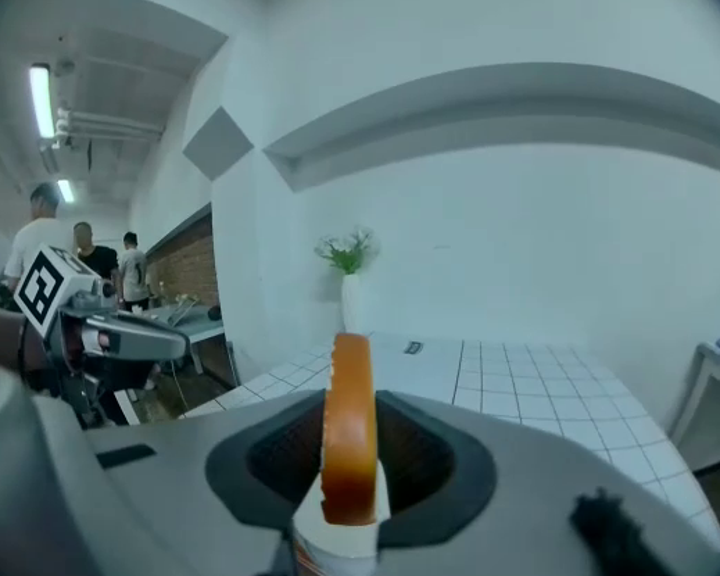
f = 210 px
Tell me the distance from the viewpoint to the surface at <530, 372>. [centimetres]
Roughly 36.8 cm from the viewpoint.
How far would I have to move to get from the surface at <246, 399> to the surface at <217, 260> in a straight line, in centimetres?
It comes to 72.1 cm.
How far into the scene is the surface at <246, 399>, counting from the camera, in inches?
About 13.7 in from the camera.
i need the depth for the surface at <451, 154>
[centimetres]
49.2 cm, roughly.
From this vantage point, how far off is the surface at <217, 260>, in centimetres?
82.4 cm.
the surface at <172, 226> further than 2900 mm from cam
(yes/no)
No.
